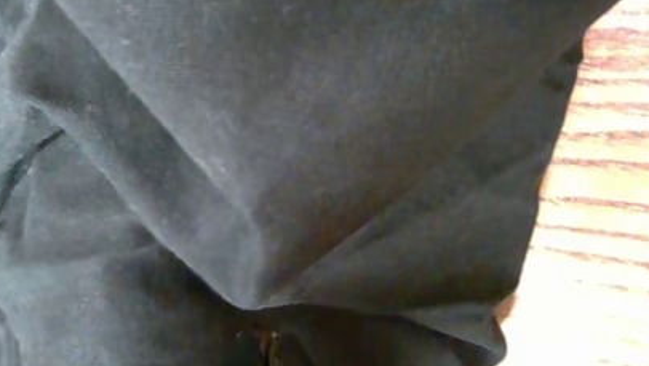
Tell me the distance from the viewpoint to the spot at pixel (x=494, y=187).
Relative to the camera, the spot at pixel (x=494, y=187) sits at a depth of 164 millimeters.
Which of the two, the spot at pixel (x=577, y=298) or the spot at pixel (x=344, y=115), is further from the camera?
Between the spot at pixel (x=577, y=298) and the spot at pixel (x=344, y=115), the object deeper in the scene is the spot at pixel (x=577, y=298).
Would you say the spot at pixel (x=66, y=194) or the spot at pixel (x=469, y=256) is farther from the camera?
Between the spot at pixel (x=66, y=194) and the spot at pixel (x=469, y=256), the one lying at greater depth is the spot at pixel (x=66, y=194).
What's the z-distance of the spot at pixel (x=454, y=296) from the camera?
The camera depth at the spot at pixel (x=454, y=296) is 179 millimeters.
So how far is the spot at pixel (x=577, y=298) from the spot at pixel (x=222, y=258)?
The distance separating the spot at pixel (x=577, y=298) and the spot at pixel (x=222, y=258) is roughly 113 millimeters.
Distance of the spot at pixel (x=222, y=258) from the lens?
The spot at pixel (x=222, y=258) has a depth from the camera of 165 millimeters.
